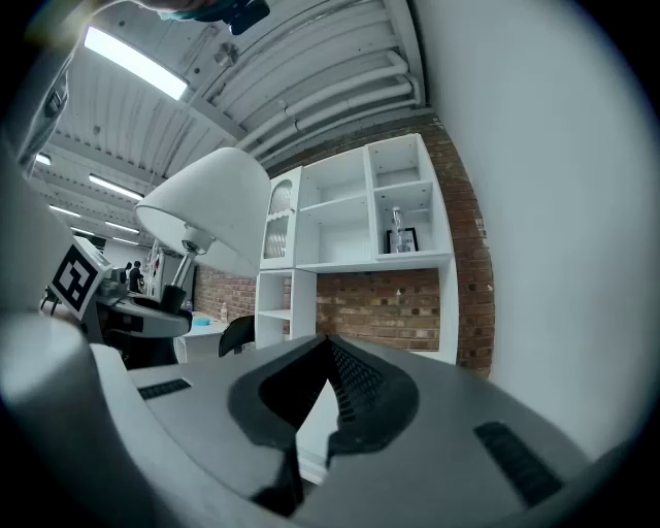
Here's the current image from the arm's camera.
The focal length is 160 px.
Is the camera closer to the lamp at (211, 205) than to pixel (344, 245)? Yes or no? Yes.
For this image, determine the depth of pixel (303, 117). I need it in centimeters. The depth is 101.7 cm.
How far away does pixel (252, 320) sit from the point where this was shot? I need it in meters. About 0.865 m.
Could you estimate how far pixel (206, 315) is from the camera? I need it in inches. It's 66.8 in away.
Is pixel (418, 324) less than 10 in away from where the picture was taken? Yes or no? No.
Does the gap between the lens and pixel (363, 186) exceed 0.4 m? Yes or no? Yes.
